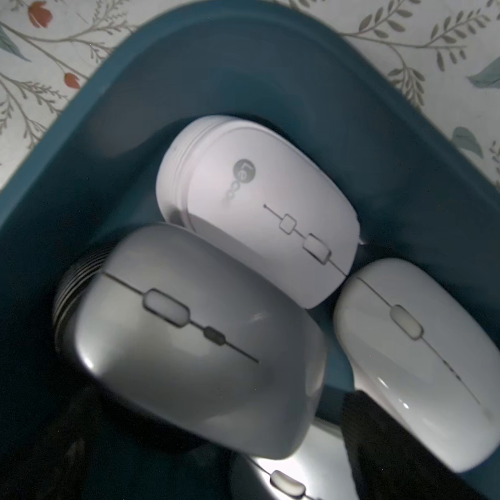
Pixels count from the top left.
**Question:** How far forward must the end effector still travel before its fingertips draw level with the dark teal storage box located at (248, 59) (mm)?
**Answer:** 46mm

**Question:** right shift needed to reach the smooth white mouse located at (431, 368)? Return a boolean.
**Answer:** True

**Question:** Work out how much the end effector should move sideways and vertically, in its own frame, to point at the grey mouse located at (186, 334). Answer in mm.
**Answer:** Left: 12mm / up: 23mm

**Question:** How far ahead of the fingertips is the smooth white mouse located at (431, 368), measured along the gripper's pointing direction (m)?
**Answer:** 0.029m

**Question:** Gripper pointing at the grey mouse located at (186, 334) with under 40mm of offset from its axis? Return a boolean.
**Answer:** True

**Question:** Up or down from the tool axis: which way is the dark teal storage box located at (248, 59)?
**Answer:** Up

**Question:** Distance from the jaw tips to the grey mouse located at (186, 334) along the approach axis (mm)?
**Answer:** 6mm

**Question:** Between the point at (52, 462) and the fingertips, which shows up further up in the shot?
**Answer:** The fingertips

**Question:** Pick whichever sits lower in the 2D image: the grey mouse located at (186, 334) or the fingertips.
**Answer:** The fingertips

